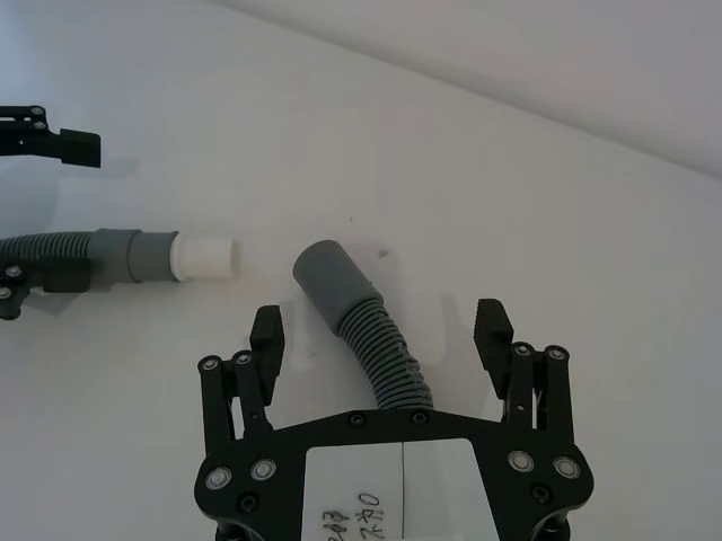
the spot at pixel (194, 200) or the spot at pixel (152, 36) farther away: the spot at pixel (152, 36)
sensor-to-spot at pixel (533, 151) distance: 10.0 inches
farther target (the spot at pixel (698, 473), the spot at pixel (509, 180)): the spot at pixel (509, 180)
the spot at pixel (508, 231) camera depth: 8.8 inches
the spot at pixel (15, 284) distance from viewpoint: 6.6 inches
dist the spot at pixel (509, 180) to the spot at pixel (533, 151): 1.1 inches
